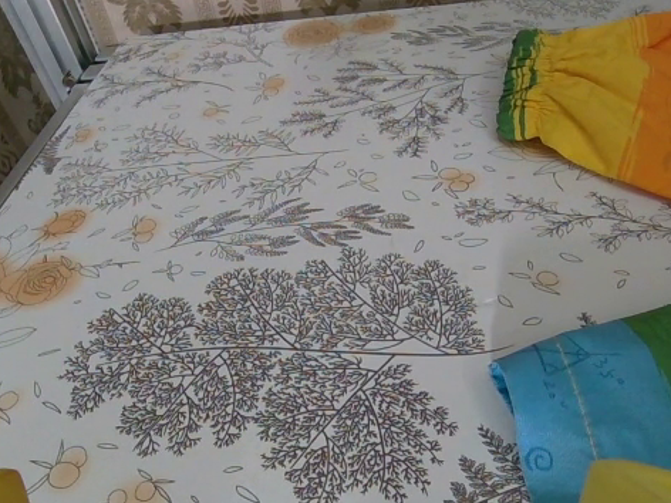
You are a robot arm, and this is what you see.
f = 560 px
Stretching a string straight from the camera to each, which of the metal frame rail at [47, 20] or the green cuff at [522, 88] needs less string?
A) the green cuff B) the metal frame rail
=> A
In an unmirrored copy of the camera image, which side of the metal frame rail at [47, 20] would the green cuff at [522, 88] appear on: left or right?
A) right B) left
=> A
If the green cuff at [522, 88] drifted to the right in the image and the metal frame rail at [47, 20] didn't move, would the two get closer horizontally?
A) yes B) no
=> B
